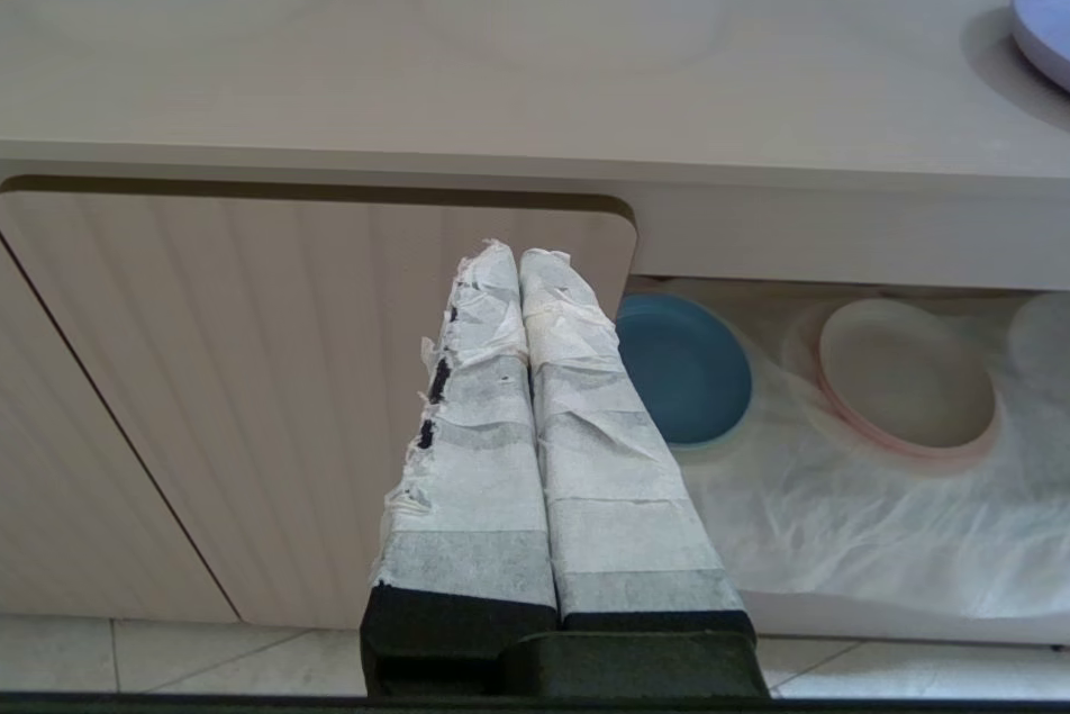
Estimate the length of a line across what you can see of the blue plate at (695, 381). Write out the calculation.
Actual span ≈ 18.3 cm
Edge pixels: (648, 295), (724, 432)
Apparent span = √((724 − 648)² + (432 − 295)²) = 157 px
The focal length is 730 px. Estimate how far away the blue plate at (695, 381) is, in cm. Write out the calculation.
Distance from the camera = focal length × actual span ÷ apparent span = 730 × 18.3 ÷ 157 = 85.1 cm
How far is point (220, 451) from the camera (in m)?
0.68
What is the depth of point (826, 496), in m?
0.77
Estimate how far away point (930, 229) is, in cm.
44.6
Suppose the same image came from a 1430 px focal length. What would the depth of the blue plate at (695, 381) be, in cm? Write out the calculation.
Distance from the camera = focal length × actual span ÷ apparent span = 1430 × 18.3 ÷ 157 = 166.7 cm
